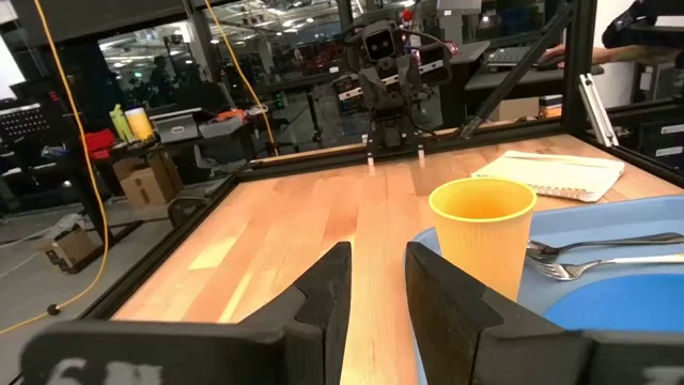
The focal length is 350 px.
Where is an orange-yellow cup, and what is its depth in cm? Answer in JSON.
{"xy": [483, 206], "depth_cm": 32.4}
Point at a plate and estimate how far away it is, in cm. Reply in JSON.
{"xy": [633, 303], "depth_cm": 28.4}
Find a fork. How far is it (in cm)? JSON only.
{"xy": [563, 272], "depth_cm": 35.4}
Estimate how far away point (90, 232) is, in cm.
317.2
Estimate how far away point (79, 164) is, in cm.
227.3
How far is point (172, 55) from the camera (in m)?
3.355
